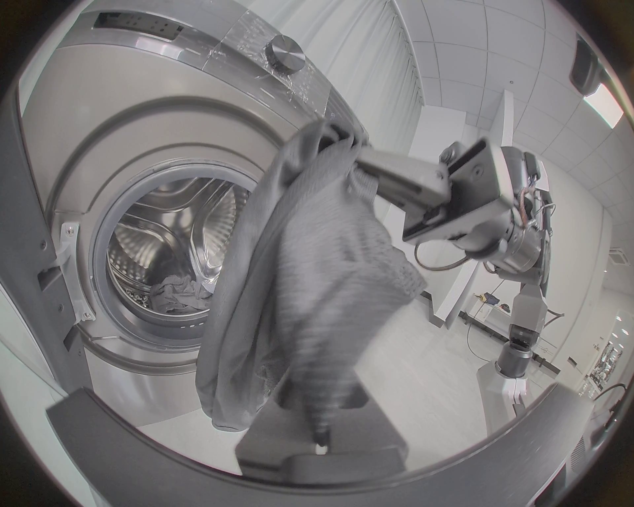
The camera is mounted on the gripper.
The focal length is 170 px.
depth from camera for pixel x=171, y=293
Measure in cm. 34.1cm
Which has the larger distance to the camera, pixel x=440, y=319 or pixel x=172, y=161? Pixel x=440, y=319
Is pixel x=220, y=199 or pixel x=337, y=129 the nearer one? Pixel x=337, y=129
What distance is there between pixel x=337, y=129 and pixel x=172, y=161 (cm)? 18.5cm
